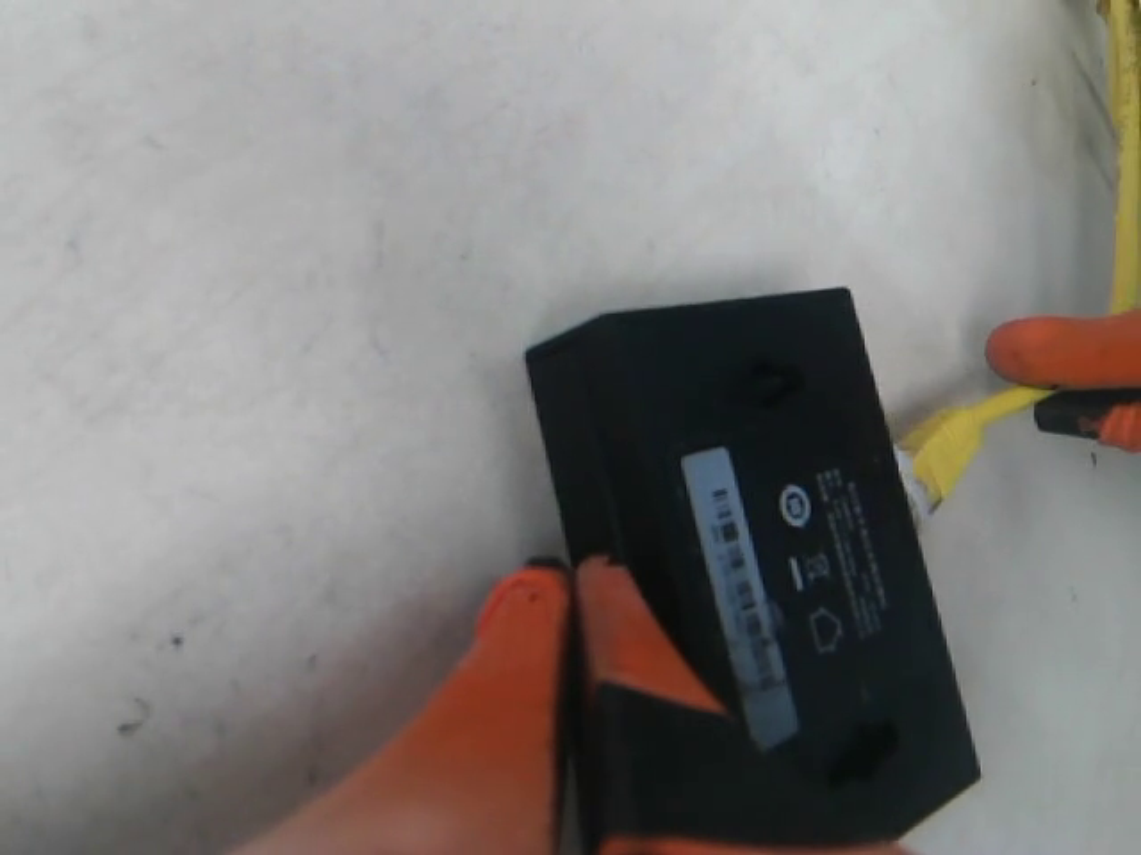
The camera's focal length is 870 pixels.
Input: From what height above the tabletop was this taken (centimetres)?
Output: 11 cm
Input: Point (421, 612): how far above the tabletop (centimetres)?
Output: 0 cm
